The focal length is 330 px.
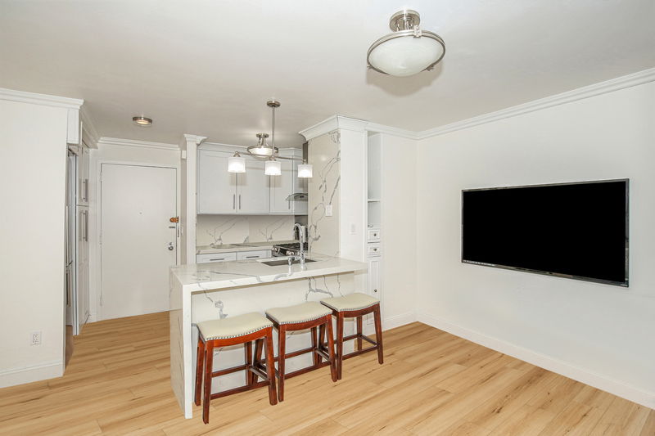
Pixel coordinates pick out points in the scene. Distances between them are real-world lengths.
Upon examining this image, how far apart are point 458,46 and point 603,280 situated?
6.97 feet

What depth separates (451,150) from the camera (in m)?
3.78

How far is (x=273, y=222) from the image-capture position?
18.3 ft

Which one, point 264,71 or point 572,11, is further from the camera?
point 264,71

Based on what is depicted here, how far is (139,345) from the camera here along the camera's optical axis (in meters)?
3.51

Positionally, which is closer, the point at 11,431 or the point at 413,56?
the point at 413,56

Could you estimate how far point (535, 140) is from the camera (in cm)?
302

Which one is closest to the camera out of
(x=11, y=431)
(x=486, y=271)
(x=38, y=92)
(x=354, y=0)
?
(x=354, y=0)

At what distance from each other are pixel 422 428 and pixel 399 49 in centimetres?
230

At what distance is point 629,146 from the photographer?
2.48 metres

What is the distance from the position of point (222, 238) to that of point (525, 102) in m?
4.35

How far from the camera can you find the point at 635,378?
2447 mm

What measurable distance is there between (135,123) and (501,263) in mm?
4142

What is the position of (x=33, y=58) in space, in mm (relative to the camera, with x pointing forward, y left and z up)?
(2145, 1927, 1045)

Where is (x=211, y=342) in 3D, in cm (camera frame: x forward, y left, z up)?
(210, 74, -80)

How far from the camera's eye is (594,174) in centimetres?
266

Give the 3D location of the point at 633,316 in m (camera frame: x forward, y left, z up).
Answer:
(2.46, -2.30, -0.74)

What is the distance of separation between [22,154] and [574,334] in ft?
16.0

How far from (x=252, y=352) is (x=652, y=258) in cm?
309

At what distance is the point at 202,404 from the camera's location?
241cm

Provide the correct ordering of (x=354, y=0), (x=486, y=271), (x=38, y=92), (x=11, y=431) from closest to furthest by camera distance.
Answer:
(x=354, y=0)
(x=11, y=431)
(x=38, y=92)
(x=486, y=271)

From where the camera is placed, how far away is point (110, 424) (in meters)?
2.20

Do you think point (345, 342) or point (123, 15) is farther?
point (345, 342)
